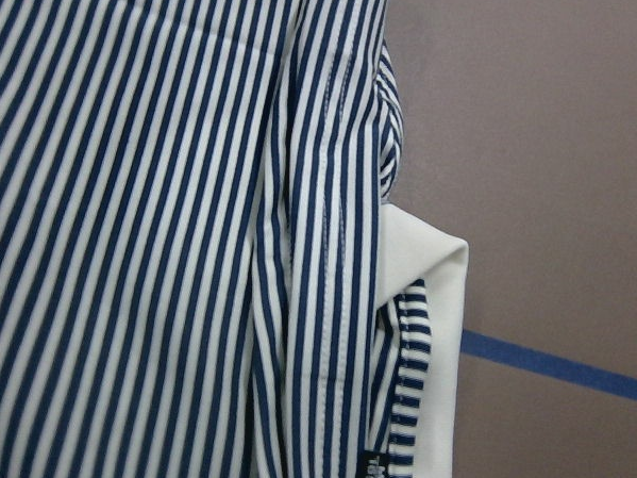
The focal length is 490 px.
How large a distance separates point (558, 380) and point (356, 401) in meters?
0.106

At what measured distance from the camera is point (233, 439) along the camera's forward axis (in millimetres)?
165

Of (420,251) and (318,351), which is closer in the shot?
(318,351)

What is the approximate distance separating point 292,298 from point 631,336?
17.7 centimetres

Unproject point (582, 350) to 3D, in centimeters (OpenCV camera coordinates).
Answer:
(12.2, 5.2, 22.6)

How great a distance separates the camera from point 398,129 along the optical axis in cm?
20.9

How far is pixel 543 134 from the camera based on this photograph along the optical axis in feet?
0.853

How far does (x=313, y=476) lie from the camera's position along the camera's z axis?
0.162 meters

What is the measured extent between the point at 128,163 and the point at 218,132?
0.116 ft

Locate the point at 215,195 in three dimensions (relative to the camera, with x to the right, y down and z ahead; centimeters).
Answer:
(-3.8, -1.6, 18.3)

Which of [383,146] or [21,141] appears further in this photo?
[383,146]

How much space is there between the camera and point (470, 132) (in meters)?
0.245

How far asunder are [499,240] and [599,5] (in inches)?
7.50

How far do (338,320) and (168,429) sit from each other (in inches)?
2.59

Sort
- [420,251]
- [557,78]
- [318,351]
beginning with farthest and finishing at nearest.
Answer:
[557,78] → [420,251] → [318,351]

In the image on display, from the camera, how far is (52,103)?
178mm

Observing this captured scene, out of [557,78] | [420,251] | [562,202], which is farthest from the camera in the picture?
[557,78]

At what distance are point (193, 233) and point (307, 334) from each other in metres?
0.055

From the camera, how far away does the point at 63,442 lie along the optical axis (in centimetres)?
15.0

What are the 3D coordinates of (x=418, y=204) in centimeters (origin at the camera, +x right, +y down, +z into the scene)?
(4.5, -1.5, 22.2)

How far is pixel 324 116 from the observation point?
192 mm

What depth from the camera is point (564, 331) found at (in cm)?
22.7
